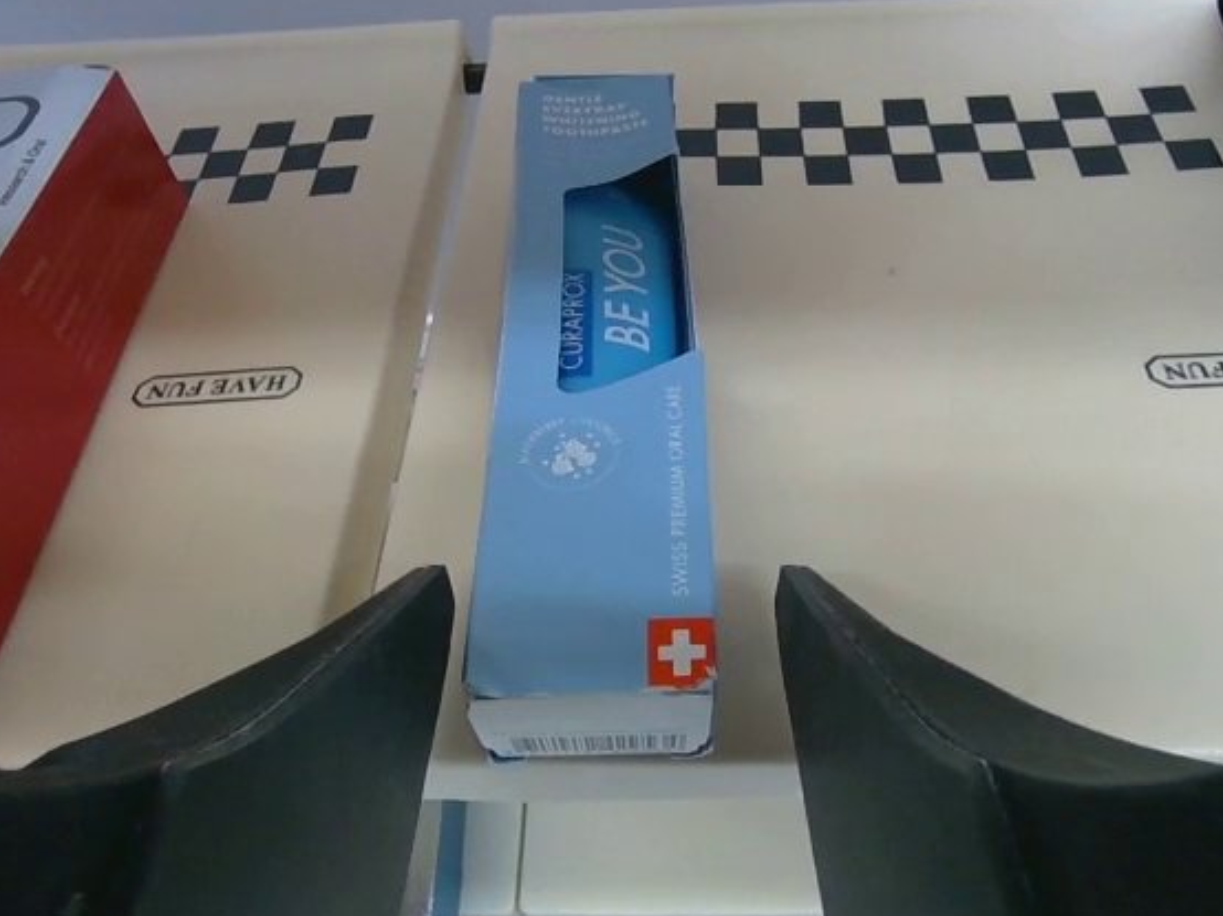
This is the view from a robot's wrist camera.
- What is the distance between the camera and the black checkered strip at (1138, 126)?
(A) 52 centimeters
(B) 24 centimeters
- (B) 24 centimeters
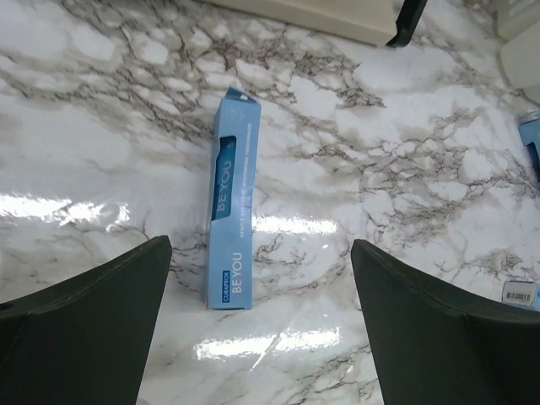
- What is the distance between the camera and the light blue carton at (237, 121)?
(A) 16 centimeters
(B) 25 centimeters
- (B) 25 centimeters
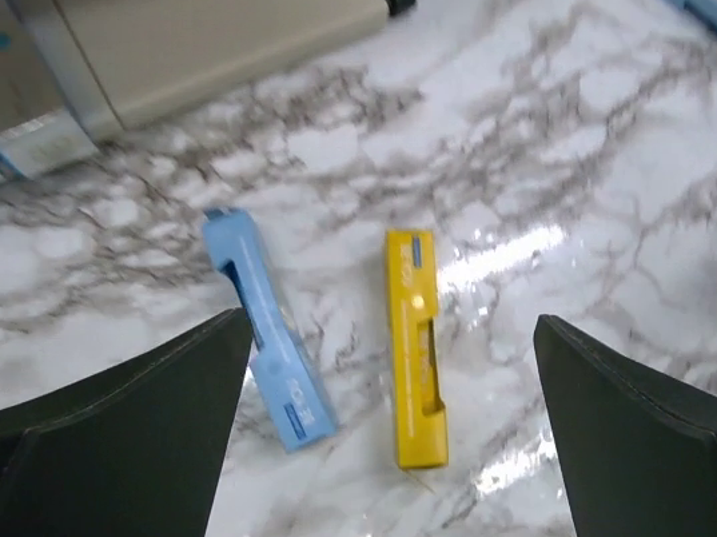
- What is the distance between the camera and the yellow carton at (413, 294)?
(A) 78 centimeters
(B) 36 centimeters
(C) 16 centimeters
- (B) 36 centimeters
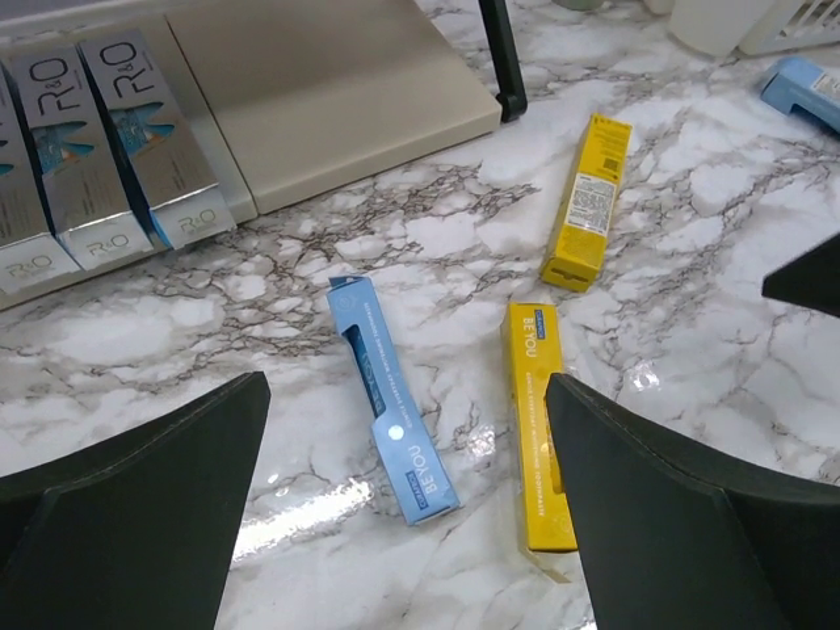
- What is the distance between the camera and the light blue carton at (424, 491)?
(A) 19 centimeters
(B) 46 centimeters
(C) 30 centimeters
- (C) 30 centimeters
